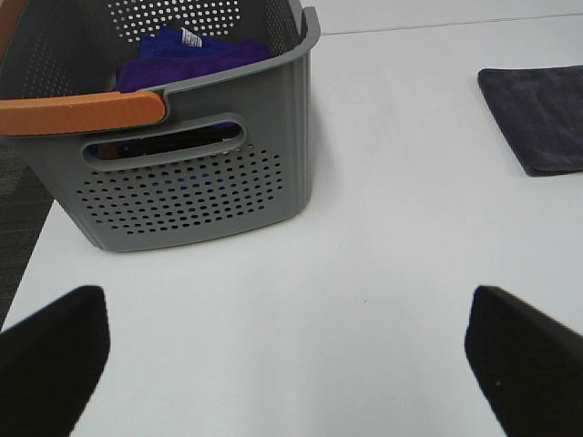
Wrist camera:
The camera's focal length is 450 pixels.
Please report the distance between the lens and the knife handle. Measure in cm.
Not in the image.

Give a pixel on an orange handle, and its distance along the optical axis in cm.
<83, 111>, 29.0 centimetres

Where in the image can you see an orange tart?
No orange tart in view.

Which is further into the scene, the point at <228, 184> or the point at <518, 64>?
point at <518, 64>

